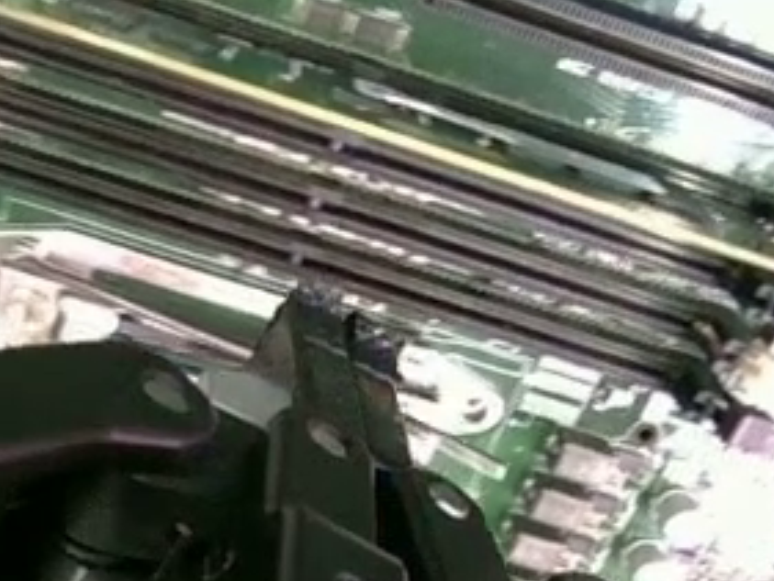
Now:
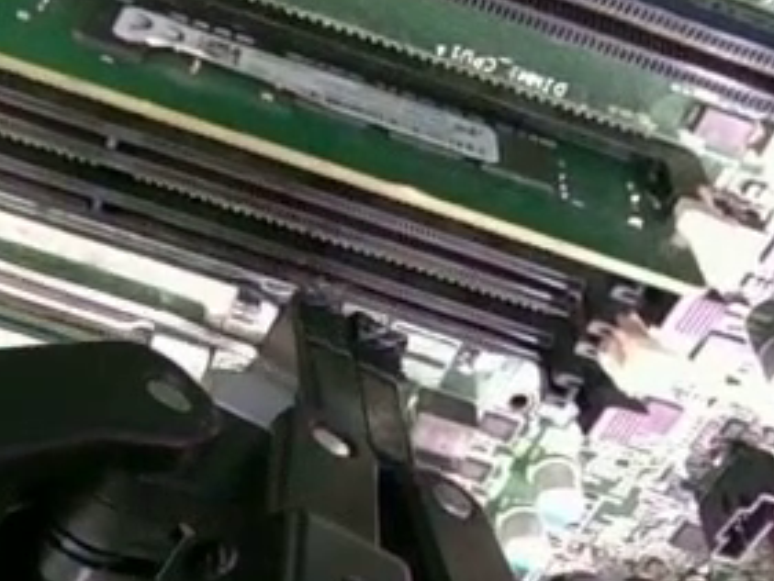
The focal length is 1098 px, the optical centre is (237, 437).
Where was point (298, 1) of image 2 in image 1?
[478, 83]
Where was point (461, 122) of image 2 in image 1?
[624, 169]
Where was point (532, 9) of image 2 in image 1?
[680, 77]
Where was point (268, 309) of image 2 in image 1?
[432, 354]
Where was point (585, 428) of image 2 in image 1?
[725, 437]
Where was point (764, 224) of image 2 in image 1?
out of view
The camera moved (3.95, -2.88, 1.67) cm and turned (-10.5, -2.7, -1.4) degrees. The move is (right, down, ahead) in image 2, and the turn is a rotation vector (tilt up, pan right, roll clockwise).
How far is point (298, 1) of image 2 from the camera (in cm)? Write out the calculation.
In image 1: (478, 83)
Lens distortion: small
With the camera's turn undone = (478, 83) rotated by (10.5, 2.7, 1.4) degrees = (567, -155)
Disparity in x = 567 - 298 = 269 px
Pixels from centre = 567 - 237 = 330 px
Depth = (focal length * move right - pixels from centre * move ahead) / disparity = (1098 * 3.95 - 330 * 1.67) / 269 = (4337.1 - 551.1) / 269 = 3786 / 269 = 14.1 cm
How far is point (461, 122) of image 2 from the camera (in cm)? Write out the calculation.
In image 1: (624, 169)
Lens distortion: small
With the camera's turn undone = (624, 169) rotated by (10.5, 2.7, 1.4) degrees = (720, -53)
Disparity in x = 720 - 461 = 259 px
Pixels from centre = 720 - 237 = 483 px
Depth = (focal length * move right - pixels from centre * move ahead) / disparity = (1098 * 3.95 - 483 * 1.67) / 259 = (4337.1 - 806.61) / 259 = 3530.49 / 259 = 13.6 cm
